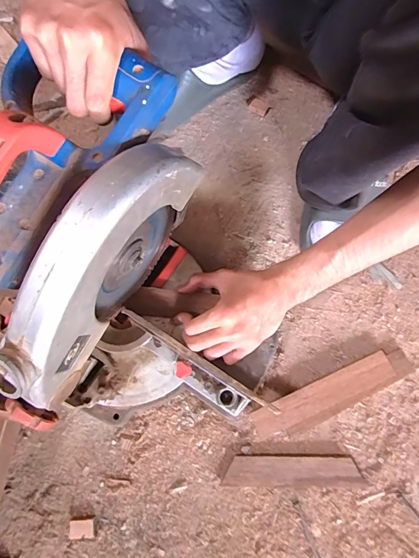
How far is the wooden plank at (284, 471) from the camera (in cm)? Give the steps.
Opposite edges: (224, 475), (362, 476)
True size ≈ 17.3 cm
Size in the image = √((362 - 224)² + (476 - 475)²) = 138 px
Focal length ≈ 350 px
Depth = focal length · true size / size in the image = 350 · 17.3 / 138 = 43.9 cm
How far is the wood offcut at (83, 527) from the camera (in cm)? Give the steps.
Opposite edges: (68, 529), (94, 529)
True size ≈ 3.1 cm
Size in the image = 94 - 68 = 26 px
Depth = focal length · true size / size in the image = 350 · 3.1 / 26 = 41.7 cm
